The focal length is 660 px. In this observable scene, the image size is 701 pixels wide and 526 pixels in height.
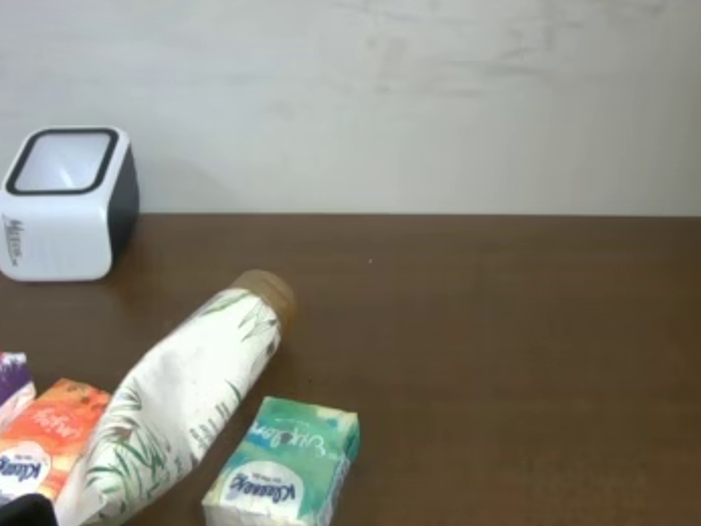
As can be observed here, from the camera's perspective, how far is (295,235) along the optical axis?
23.44 inches

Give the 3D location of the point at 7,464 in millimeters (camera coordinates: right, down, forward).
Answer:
(-160, 94, 308)

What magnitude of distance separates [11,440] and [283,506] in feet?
0.465

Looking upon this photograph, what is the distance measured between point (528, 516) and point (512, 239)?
0.315 m

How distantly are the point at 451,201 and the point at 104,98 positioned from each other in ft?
1.077

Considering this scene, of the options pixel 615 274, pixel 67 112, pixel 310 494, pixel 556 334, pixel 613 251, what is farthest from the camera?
pixel 67 112

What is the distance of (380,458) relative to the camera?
0.341m

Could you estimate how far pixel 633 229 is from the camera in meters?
0.591

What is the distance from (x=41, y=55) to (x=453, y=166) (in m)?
0.375

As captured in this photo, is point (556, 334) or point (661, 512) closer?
point (661, 512)

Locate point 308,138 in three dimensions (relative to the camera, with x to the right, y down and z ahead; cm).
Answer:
(-3.8, -11.3, 60.7)

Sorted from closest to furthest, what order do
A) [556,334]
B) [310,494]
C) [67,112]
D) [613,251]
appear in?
1. [310,494]
2. [556,334]
3. [613,251]
4. [67,112]

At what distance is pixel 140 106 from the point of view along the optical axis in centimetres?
60.2

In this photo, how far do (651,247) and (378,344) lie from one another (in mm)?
283

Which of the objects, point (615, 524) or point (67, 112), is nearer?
point (615, 524)

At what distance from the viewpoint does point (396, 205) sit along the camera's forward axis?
0.631 meters

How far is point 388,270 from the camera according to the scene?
0.531 metres

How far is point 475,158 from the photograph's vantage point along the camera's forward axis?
0.606 metres

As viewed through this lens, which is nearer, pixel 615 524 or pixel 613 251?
pixel 615 524

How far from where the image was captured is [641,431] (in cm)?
35.3

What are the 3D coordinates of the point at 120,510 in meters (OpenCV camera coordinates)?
(-0.091, 0.098, 0.259)

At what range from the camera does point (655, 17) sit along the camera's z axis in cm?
54.3

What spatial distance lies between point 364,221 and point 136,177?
0.720 ft
